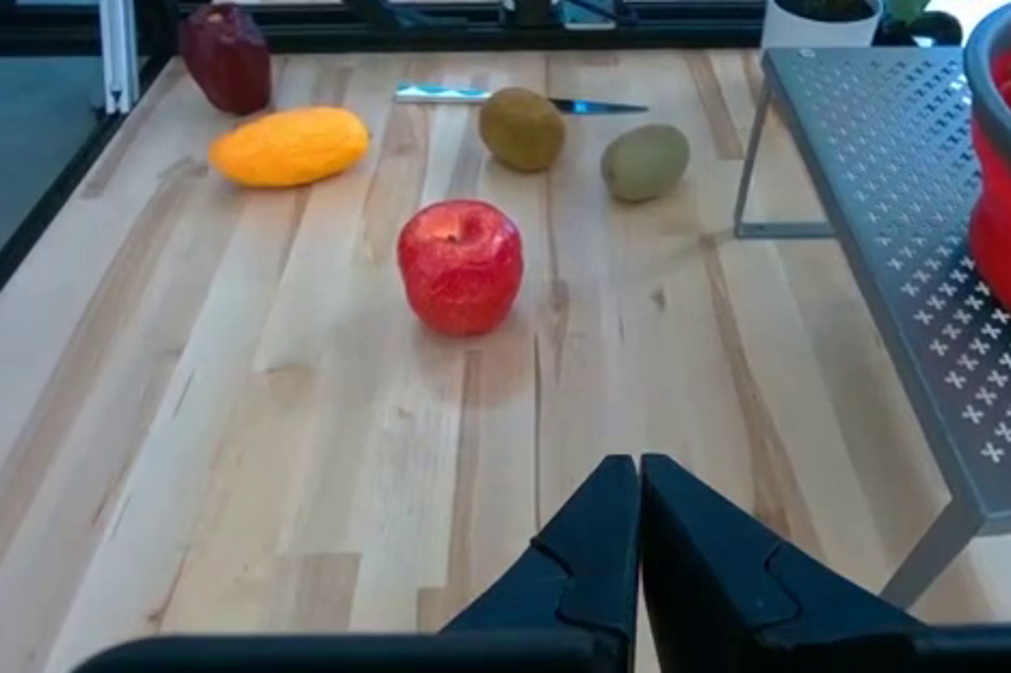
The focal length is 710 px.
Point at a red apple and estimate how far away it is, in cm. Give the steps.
Position in the image: (462, 265)
Edges: (460, 200), (460, 336)
Size in pixels = 336 − 200 = 136 px
Real size ≈ 8.1 cm
Distance from the camera = focal length × real size / size in pixels = 710 × 8.1 / 136 = 42.3 cm
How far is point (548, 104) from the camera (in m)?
0.54
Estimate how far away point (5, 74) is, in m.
0.67
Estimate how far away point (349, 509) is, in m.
0.37
